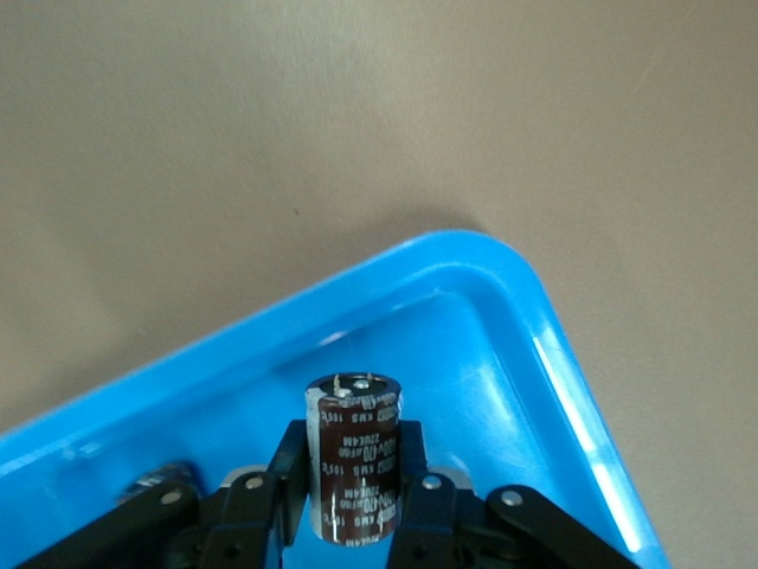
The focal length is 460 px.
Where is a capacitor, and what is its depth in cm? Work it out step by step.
Position in the image: (353, 408)
Edges: (352, 373), (352, 545)
Size in pixels = 545 - 373 = 172 px
Physical size ≈ 5.1 cm
Distance = focal length · physical size / size in pixels = 460 · 5.1 / 172 = 13.6 cm
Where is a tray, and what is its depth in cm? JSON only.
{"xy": [448, 314], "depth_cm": 19.8}
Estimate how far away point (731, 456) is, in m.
0.199
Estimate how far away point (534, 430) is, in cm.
20.0
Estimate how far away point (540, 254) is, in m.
0.196
